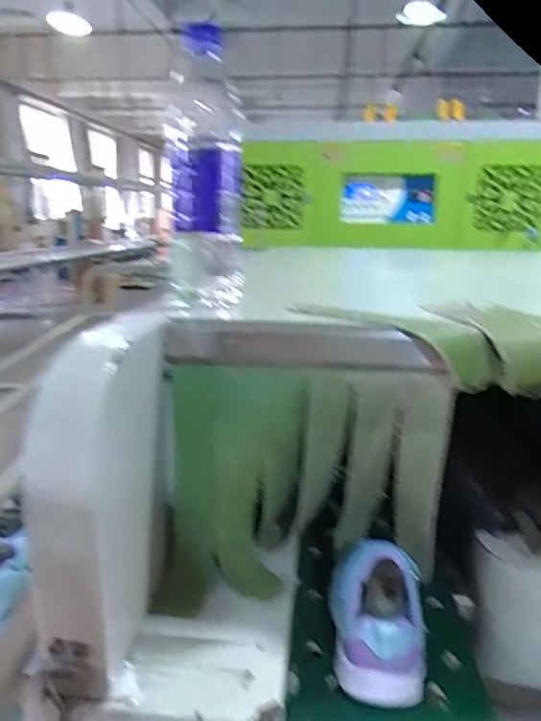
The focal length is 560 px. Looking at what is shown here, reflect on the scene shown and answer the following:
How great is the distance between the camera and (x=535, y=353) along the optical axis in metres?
0.377

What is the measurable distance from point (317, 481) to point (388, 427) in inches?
2.84

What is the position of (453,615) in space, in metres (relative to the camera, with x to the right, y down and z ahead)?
(0.162, 0.225, 0.495)

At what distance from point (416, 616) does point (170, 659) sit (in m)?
0.174

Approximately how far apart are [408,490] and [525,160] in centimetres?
163.4

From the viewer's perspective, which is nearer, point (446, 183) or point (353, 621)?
point (353, 621)

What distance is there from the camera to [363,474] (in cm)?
45.6

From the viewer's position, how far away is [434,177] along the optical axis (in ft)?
5.847

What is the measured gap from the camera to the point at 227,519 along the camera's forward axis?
0.445 meters

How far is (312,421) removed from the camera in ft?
1.385

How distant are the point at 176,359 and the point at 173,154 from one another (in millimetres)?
185

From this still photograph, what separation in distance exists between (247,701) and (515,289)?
125.4 cm

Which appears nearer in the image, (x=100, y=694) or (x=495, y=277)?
(x=100, y=694)

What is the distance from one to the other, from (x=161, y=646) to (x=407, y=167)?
1.675m

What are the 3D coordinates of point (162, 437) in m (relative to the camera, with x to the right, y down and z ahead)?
(-0.083, 0.059, 0.428)

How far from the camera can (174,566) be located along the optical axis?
442 mm

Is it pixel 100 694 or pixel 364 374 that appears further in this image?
pixel 364 374

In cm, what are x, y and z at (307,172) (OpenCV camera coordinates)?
(11.5, -58.9, 174.8)

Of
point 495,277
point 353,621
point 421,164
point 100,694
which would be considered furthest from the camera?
point 421,164

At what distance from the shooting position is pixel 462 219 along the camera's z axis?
5.958 feet

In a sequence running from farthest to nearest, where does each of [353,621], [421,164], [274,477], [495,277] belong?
[421,164] > [495,277] > [274,477] > [353,621]

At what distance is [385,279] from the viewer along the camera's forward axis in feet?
4.414

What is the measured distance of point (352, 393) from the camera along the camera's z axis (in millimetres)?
416
